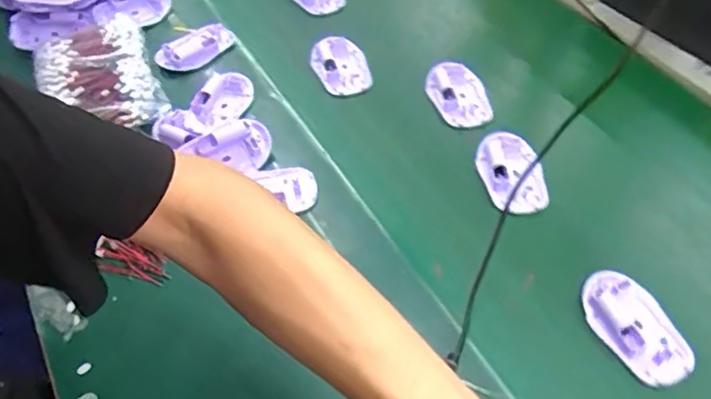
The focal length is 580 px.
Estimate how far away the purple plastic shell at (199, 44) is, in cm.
68.9
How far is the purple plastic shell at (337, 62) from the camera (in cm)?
68.2
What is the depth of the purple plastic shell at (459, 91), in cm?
65.2
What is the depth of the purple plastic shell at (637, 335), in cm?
47.6
